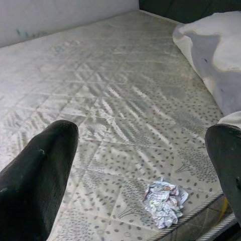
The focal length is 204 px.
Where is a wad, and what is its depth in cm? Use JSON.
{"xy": [165, 202], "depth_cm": 39.0}
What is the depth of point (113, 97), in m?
0.705
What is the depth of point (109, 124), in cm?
60.4
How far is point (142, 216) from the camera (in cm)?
39.7
